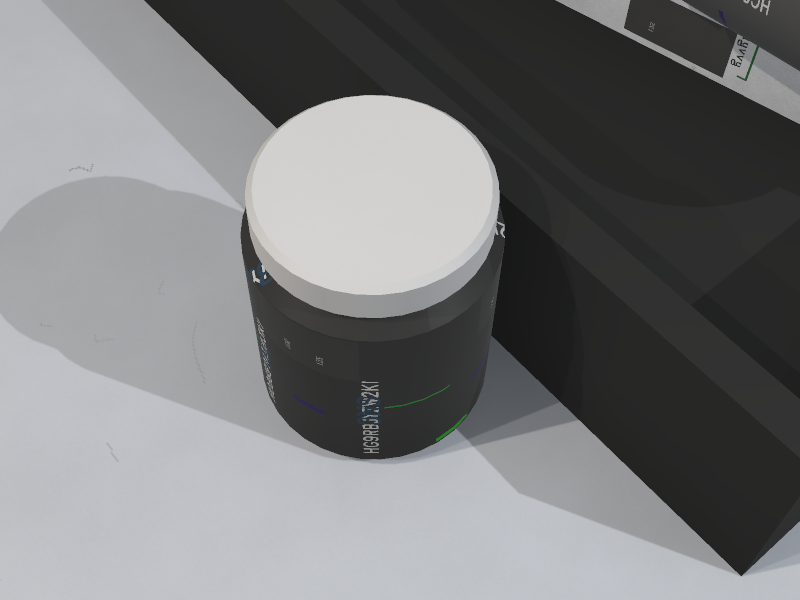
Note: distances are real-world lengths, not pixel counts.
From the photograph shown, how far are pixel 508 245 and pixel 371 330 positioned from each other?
2.67 inches

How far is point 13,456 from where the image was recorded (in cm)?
37.9

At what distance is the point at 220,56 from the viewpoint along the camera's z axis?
0.46 metres

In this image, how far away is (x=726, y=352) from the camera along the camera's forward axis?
0.32 metres

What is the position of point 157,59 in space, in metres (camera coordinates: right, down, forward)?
(-0.099, -0.098, 0.477)

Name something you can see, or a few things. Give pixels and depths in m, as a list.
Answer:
- jar [373,272]: 0.301 m

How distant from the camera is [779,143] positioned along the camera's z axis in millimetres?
452

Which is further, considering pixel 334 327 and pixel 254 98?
pixel 254 98

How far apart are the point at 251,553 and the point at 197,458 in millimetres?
38

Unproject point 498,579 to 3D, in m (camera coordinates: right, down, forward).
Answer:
(0.030, 0.086, 0.358)

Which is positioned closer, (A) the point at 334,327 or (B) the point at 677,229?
(A) the point at 334,327

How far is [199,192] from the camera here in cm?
44.0

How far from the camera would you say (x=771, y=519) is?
32.7 centimetres

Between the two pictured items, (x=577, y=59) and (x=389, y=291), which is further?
(x=577, y=59)

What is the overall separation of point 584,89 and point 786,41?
0.10 metres

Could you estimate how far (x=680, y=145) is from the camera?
451mm

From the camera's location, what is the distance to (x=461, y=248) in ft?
1.00

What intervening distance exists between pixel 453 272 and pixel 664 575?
127 millimetres
